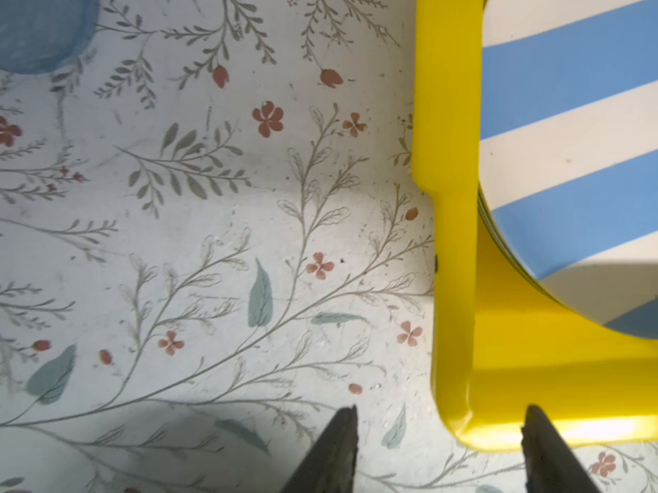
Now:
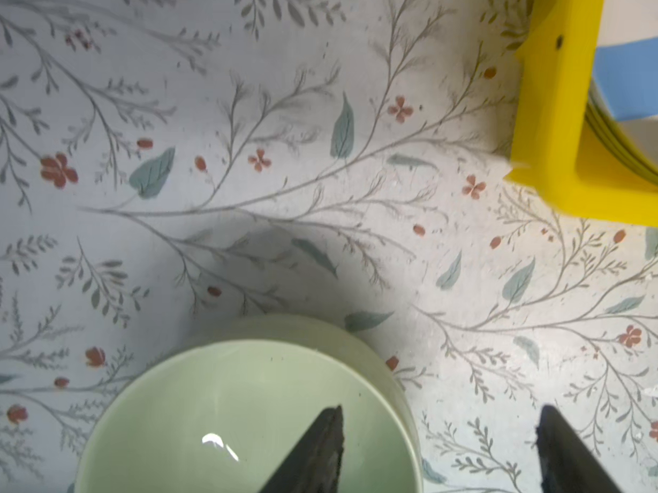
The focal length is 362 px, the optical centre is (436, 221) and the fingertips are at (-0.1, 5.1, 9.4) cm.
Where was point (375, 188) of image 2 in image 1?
[302, 352]
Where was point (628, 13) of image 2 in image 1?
[535, 162]
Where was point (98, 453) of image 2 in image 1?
out of view
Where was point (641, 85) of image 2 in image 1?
[554, 233]
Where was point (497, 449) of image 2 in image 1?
out of view
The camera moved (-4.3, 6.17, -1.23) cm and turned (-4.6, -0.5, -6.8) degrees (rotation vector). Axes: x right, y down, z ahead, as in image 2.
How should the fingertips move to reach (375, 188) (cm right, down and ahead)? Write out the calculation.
In image 1: (302, 352)
Lens distortion: small, but non-square pixels can throw off triangulation
Depth by eye ≈ 22.0 cm
Right of the camera = (x - centre x) · depth / focal length = (375 - 436) · 22.0 / 362 = -3.7 cm
Down from the camera = (y - centre y) · depth / focal length = (188 - 221) · 22.0 / 362 = -2.0 cm
Offset = (right, down, depth) - fingertips = (-3.7, -2.0, 22.0) - (-0.1, 5.1, 9.4) = (-3.6, -7.1, 12.6) cm
If I closed now, would that point be between the fingertips? no
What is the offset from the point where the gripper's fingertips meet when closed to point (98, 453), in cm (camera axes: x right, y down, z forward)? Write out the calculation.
In image 1: out of view, so can't triangulate
Depth by eye ≈ 16.2 cm
Right of the camera ≈ -15.2 cm
Down from the camera ≈ 9.7 cm
Offset = (right, down, depth) - fingertips = (-15.2, 9.7, 16.2) - (-0.1, 5.1, 9.4) = (-15.1, 4.6, 6.8) cm
If I closed now, would that point be between the fingertips? no
